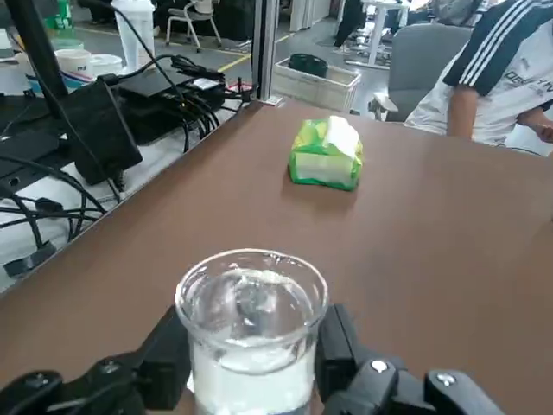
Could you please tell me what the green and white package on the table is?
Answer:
It looks like a soft pack of tissues with a white tissue sticking out of the top.
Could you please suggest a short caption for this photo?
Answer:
Robot gripper at a brown table
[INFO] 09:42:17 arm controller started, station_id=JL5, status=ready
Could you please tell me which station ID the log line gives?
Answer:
JL5
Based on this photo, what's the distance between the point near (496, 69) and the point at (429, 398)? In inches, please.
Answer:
Approx. 45.2 in.
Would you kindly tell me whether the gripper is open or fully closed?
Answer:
The gripper is not fully closed, as its jaws are apart on either side of a clear cup.
